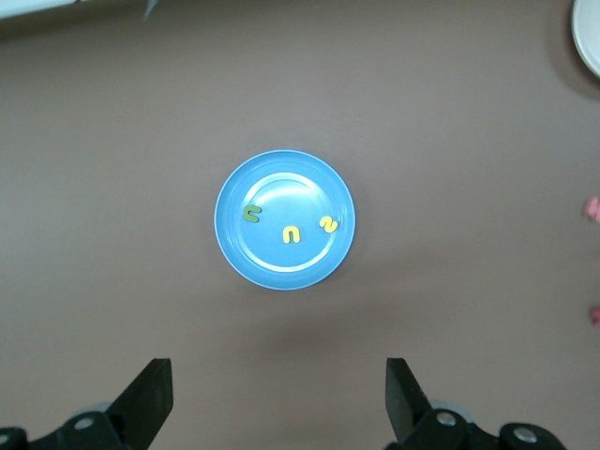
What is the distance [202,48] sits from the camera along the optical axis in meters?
0.519

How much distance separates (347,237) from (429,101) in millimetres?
228

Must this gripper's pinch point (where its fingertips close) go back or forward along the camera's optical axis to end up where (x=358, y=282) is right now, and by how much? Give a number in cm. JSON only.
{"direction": "forward", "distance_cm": 37.3}

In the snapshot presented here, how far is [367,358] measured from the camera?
544 millimetres

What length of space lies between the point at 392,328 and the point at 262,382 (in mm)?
212

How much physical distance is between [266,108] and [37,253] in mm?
407

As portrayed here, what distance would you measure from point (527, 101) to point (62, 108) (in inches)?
26.57

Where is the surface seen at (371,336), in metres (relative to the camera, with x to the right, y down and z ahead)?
(0.103, 0.160, 0.542)

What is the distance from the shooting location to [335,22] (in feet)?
1.682

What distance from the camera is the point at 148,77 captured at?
52.3 centimetres

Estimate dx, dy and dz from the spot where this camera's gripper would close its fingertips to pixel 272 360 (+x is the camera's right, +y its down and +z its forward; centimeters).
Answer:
(-3.6, 13.6, 38.3)

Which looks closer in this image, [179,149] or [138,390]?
[138,390]

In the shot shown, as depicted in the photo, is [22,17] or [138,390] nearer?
[138,390]

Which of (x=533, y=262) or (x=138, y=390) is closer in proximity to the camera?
(x=138, y=390)

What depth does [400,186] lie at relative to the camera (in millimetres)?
527

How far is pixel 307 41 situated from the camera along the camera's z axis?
51.6 cm

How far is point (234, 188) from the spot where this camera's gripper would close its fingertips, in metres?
0.384

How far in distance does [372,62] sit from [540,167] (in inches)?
11.27

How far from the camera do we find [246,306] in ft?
1.781

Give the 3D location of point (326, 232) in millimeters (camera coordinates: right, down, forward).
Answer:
(34, 6, 527)

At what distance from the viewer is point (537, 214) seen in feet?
1.727

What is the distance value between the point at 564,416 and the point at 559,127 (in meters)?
0.432

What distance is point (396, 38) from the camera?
0.513 meters

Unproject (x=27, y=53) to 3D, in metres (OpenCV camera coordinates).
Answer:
(-0.400, -0.254, 0.524)

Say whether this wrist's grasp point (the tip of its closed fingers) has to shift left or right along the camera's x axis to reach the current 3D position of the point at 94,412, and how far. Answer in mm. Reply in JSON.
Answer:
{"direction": "left", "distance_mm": 54}
